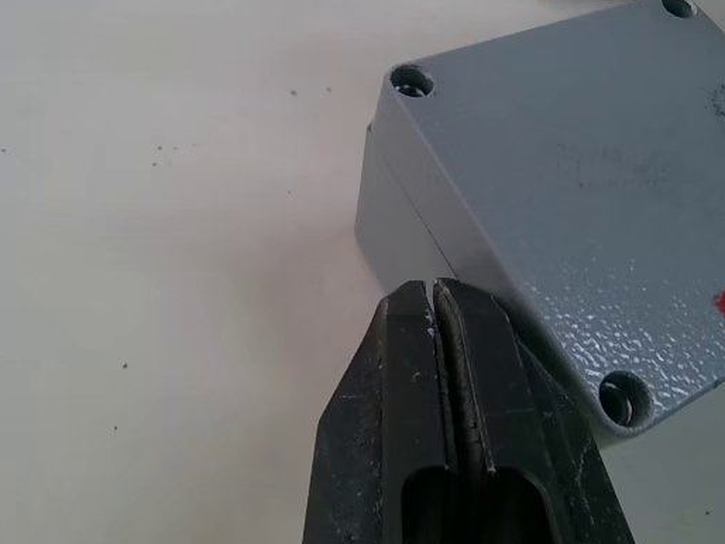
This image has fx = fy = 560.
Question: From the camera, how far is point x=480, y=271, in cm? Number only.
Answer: 9.0

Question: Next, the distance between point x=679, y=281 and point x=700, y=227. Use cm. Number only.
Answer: 1.2

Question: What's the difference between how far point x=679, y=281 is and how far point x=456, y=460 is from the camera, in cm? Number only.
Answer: 2.6

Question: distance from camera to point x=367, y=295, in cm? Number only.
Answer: 13.7

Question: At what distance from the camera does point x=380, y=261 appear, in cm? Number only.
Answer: 13.0

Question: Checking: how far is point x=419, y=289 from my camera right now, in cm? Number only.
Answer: 9.0

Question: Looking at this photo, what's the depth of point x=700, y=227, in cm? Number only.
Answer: 9.1

